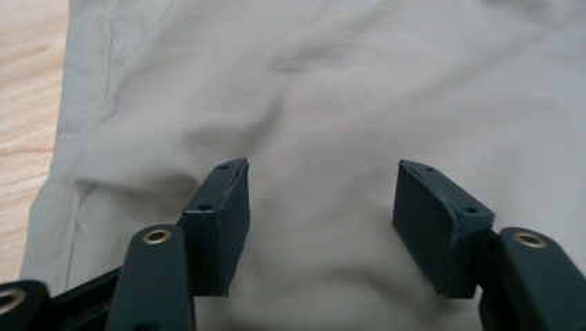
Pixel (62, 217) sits 99 mm from the camera.
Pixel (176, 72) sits 141 mm from the camera.
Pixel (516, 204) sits 98 mm from the camera.
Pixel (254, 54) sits 145 mm from the camera.
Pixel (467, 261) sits 69 mm from the camera.
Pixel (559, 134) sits 126 mm from the camera.
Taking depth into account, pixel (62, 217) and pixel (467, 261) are 121 mm apart.
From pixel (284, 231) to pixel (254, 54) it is 90 mm.
